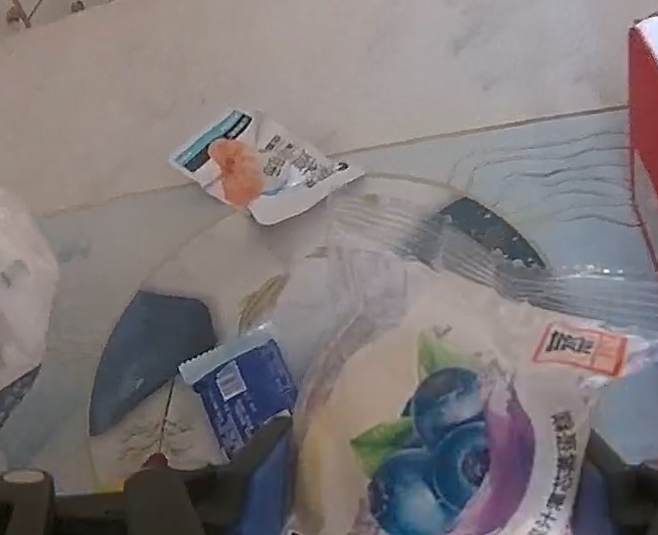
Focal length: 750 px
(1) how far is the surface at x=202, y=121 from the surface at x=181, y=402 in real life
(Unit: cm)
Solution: About 22.7 cm.
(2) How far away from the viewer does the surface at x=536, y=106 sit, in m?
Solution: Maybe 0.431 m.
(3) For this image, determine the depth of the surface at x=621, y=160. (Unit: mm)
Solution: Somewhere near 385 mm.
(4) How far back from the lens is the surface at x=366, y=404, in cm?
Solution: Approximately 12.3 cm.
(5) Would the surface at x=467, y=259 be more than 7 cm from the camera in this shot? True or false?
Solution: True.
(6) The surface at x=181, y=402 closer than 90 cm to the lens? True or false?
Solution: True.
